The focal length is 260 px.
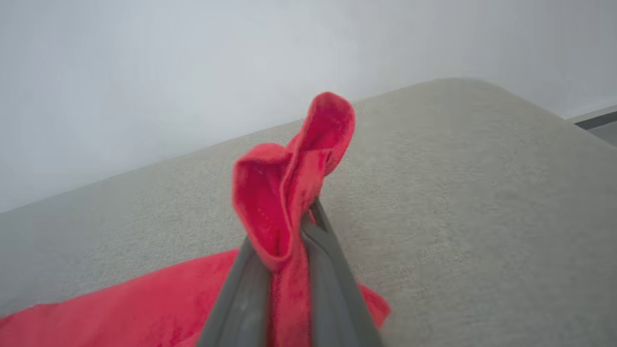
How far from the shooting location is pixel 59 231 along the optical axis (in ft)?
0.971

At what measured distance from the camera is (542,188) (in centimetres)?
19.4

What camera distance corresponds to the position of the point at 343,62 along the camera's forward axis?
48.6cm

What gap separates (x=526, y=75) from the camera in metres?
0.543

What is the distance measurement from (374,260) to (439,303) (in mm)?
46

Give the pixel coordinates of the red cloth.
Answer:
(289, 188)

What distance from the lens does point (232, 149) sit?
359 millimetres

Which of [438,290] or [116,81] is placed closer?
[438,290]

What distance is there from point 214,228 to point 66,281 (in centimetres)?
15.7

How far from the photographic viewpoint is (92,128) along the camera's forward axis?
0.489 meters

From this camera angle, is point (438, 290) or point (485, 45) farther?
point (485, 45)

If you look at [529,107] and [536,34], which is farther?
[536,34]

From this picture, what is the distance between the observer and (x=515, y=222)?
0.176 metres

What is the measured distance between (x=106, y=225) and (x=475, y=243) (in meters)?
0.367

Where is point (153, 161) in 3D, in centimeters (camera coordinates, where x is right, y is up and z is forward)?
(-34.1, 2.7, 54.8)

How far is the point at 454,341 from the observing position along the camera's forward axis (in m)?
0.133

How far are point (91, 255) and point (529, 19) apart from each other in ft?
2.538

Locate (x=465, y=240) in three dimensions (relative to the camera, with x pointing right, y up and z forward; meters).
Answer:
(0.108, -0.046, 0.174)
